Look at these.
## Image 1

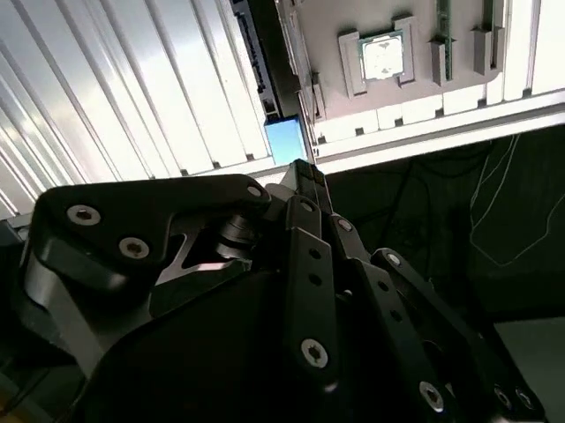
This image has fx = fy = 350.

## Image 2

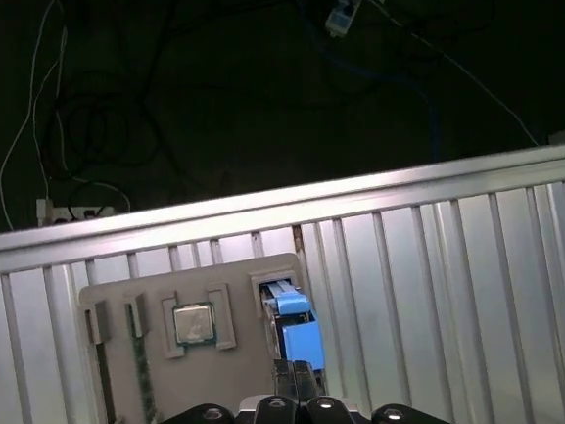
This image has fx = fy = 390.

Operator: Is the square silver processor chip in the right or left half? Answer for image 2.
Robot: left
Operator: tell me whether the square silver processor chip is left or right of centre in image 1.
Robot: right
